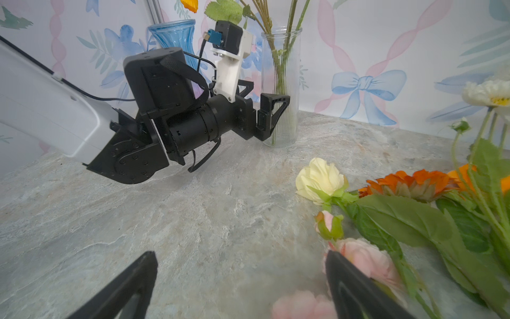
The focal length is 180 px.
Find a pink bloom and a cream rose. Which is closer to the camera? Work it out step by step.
Pink bloom: at (300, 306), depth ≈ 15.7 cm
Cream rose: at (319, 176), depth ≈ 26.5 cm
Comparison: 15.7 < 26.5
Closer: pink bloom
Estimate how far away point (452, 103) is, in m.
0.355
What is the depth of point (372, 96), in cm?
42.4
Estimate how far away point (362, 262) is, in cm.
17.3
